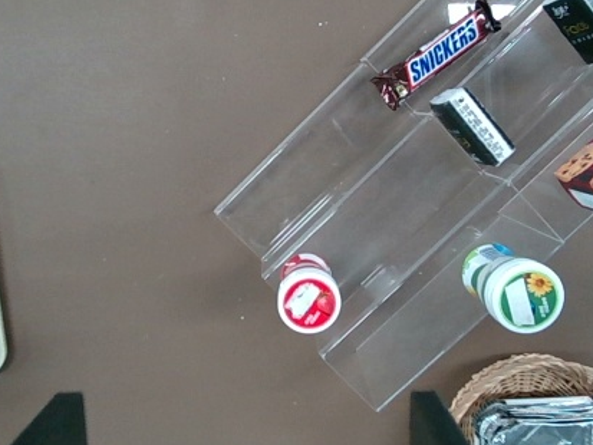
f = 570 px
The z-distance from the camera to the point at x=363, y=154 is 62.1 centimetres.
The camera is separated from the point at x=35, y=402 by 66.9 centimetres.
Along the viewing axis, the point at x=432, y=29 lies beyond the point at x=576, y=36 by 10.7 centimetres.
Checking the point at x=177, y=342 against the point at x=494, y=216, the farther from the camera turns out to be the point at x=177, y=342.
